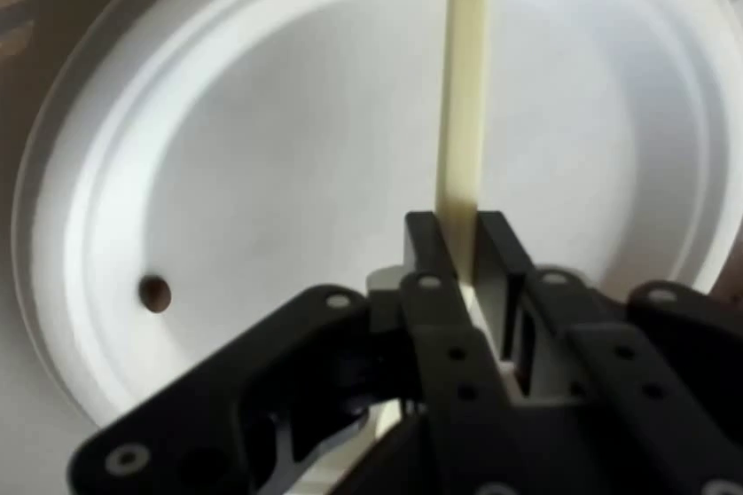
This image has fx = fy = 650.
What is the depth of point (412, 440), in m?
0.088
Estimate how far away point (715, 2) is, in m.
0.175
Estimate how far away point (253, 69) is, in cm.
17.6
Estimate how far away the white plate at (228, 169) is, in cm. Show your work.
Real size ≈ 20.0 cm
Edge pixels: (16, 198), (741, 38)
Size in pixels = sqrt((741 - 16)^2 + (198 - 38)^2) = 742 px
Depth = focal length * real size / size in pixels = 650 * 20.0 / 742 = 17.5 cm
